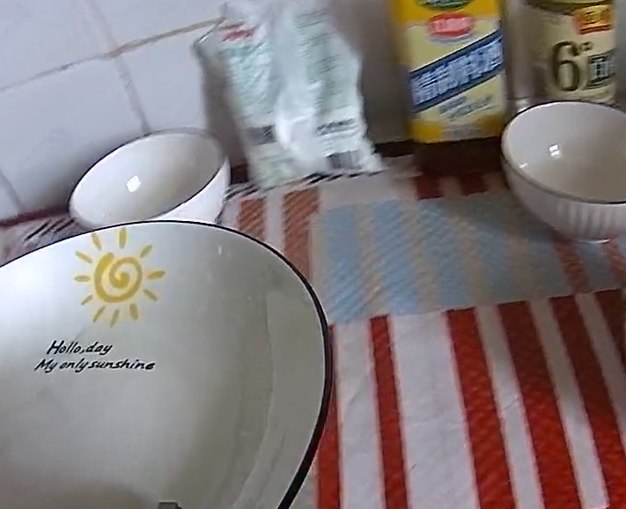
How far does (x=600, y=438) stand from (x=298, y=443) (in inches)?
9.31

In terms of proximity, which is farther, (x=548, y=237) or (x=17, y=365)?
(x=548, y=237)

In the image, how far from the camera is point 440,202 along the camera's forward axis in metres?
0.474

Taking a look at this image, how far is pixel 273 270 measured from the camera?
194 mm

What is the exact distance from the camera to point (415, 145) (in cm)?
49.2

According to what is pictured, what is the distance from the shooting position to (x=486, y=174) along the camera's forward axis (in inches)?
19.38

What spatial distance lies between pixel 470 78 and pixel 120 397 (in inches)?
13.53

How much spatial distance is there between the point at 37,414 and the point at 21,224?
41.9 centimetres

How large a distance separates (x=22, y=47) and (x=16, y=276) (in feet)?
1.070

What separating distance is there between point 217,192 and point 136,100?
13.5 centimetres

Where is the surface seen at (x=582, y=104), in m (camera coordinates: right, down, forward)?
(0.195, -0.114, 0.439)

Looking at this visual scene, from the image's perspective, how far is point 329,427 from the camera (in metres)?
0.350

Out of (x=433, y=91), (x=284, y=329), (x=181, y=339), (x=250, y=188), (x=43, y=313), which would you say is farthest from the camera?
(x=250, y=188)

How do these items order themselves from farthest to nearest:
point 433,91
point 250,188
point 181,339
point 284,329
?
point 250,188
point 433,91
point 181,339
point 284,329

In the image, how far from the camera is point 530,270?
41.2cm

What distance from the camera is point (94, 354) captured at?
21.5 cm

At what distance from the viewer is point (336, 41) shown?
1.577 feet

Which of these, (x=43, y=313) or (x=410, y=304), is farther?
(x=410, y=304)

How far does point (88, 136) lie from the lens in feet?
1.784

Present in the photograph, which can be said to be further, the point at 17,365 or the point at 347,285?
the point at 347,285

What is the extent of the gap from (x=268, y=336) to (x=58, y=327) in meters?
0.092

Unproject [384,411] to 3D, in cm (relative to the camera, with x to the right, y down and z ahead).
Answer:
(4.0, 8.4, 35.1)

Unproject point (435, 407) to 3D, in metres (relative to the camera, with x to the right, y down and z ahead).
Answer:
(0.068, 0.081, 0.347)
